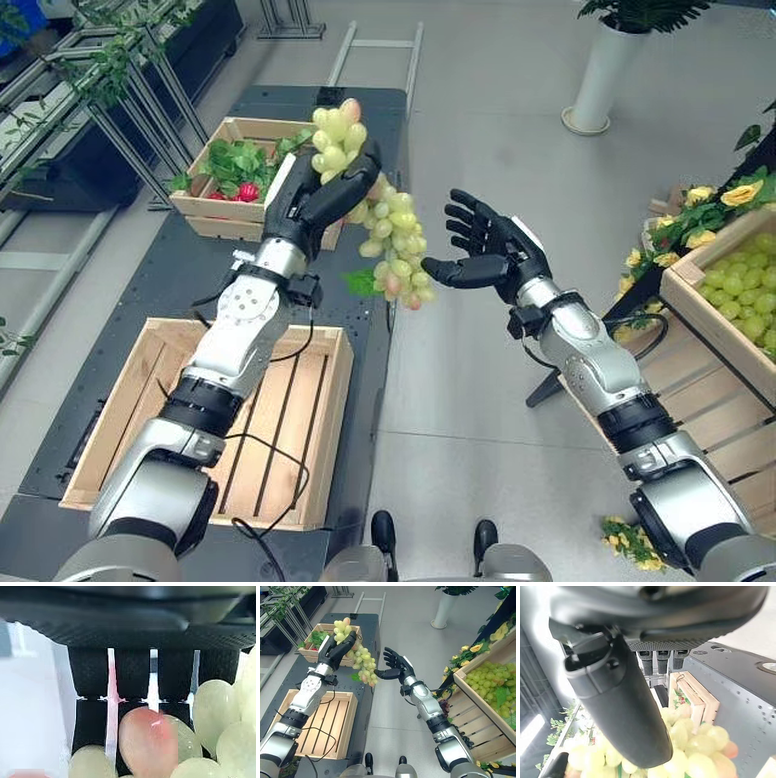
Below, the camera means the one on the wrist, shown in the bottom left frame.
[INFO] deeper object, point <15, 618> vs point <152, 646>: Point <152, 646>
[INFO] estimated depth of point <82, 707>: 13.2 centimetres
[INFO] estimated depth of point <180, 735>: 9.8 centimetres
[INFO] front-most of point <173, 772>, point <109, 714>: Point <173, 772>
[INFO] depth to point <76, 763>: 10.4 centimetres
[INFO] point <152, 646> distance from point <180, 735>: 3.3 centimetres
